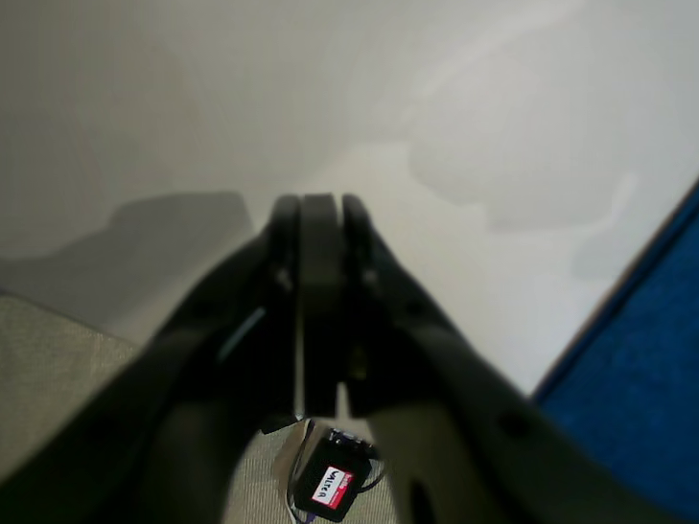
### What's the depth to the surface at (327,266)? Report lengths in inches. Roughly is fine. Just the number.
4

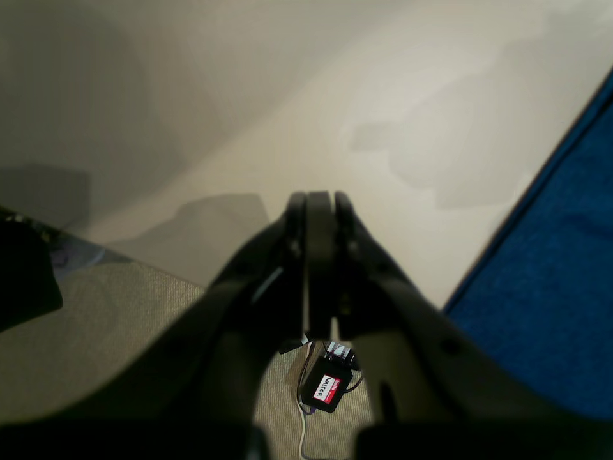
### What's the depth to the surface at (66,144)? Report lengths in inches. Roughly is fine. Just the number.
6

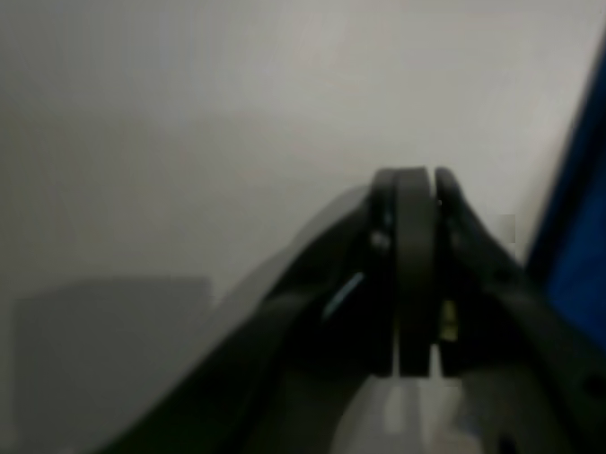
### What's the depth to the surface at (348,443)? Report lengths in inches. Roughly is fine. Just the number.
5

